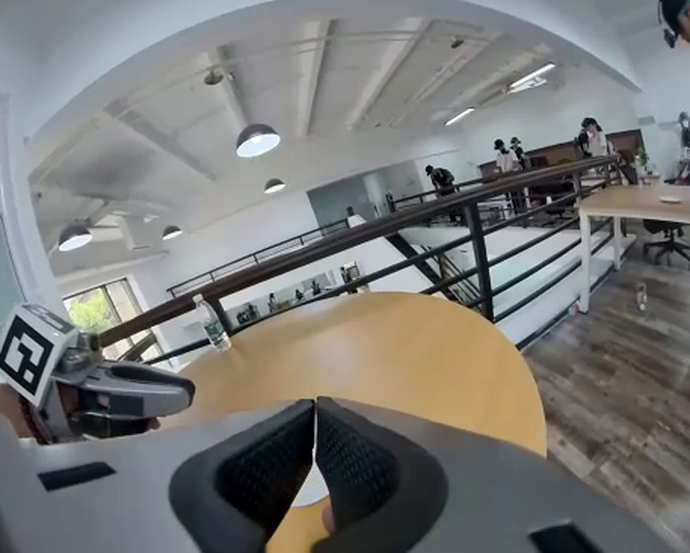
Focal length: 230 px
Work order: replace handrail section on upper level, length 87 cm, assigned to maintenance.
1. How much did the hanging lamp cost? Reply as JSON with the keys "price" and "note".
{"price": null, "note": "The photo can't show what the lamp cost."}
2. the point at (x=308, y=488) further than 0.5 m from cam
nope
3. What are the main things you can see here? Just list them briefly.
Gripper, round table, bottle, railings, hanging lamps, people, window, desk
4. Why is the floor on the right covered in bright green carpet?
It isn't; it's brownish wood-look flooring.
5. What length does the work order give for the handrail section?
The work order gives a length of 87 cm.
